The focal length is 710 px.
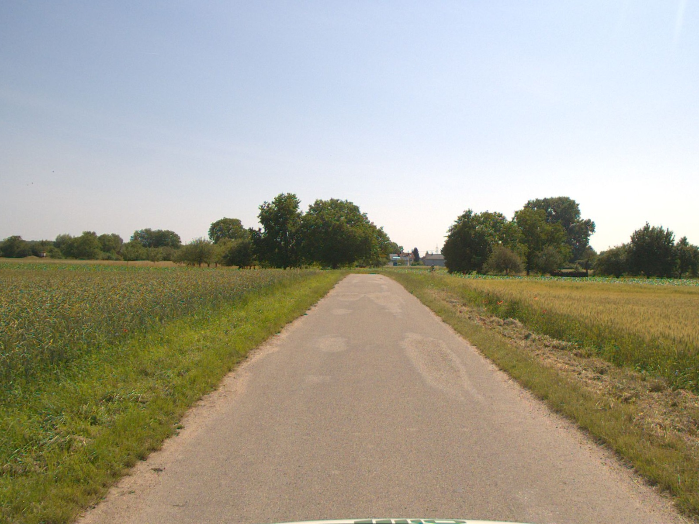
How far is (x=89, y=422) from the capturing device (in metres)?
6.34

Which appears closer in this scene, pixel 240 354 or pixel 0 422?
pixel 0 422

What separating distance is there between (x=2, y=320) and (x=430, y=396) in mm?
5497

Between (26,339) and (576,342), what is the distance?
8680mm

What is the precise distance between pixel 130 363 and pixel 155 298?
5195mm

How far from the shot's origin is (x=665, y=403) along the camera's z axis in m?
7.44

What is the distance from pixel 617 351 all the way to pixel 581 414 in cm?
397

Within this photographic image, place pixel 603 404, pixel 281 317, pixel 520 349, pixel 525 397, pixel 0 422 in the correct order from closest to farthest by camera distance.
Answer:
pixel 0 422
pixel 603 404
pixel 525 397
pixel 520 349
pixel 281 317

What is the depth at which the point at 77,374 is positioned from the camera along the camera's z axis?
26.1 ft

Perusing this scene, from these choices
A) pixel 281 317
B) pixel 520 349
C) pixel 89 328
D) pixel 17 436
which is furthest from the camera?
pixel 281 317

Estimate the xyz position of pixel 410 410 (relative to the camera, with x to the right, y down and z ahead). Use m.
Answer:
(0.62, 1.46, 7.26)

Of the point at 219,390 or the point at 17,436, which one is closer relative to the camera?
the point at 17,436

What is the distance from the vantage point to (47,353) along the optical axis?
309 inches

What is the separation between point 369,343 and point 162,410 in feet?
20.6

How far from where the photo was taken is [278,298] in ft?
74.1

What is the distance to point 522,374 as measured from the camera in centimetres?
934

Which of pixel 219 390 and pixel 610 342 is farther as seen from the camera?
pixel 610 342

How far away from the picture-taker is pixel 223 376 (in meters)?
9.11

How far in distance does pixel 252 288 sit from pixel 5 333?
14484 millimetres

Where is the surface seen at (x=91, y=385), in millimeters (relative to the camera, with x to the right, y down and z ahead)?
(-2793, 1278, 7764)

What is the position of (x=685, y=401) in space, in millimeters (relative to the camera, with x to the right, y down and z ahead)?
(3477, 1379, 7205)

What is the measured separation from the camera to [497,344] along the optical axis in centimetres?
1226

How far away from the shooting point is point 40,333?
8773mm
